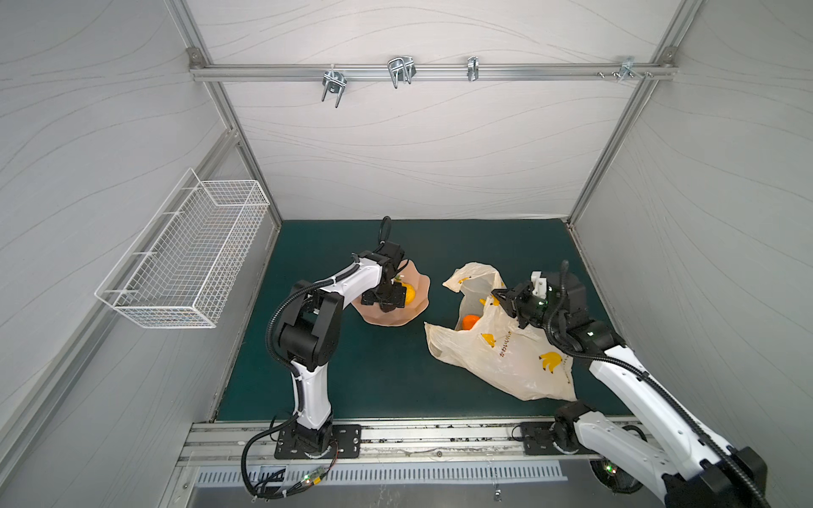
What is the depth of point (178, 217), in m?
0.701
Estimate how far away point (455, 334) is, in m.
0.728
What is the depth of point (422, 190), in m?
1.169
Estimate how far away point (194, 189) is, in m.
0.755
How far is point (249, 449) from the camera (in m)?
0.673
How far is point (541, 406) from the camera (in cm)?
80.2
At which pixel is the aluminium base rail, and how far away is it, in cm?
(205, 442), 76.2 cm
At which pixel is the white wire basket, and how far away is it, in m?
(174, 273), 0.686 m
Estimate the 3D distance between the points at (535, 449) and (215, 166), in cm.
108.7
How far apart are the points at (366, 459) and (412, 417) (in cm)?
14.3
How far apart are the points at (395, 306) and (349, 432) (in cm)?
32.9
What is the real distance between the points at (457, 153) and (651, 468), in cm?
89.5
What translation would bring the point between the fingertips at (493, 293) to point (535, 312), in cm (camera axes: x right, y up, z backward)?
6.0, -2.4, 12.5
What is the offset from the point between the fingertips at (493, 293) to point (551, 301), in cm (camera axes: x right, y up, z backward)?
7.0, 0.9, 17.6
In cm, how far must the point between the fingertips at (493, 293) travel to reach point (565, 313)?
21.4
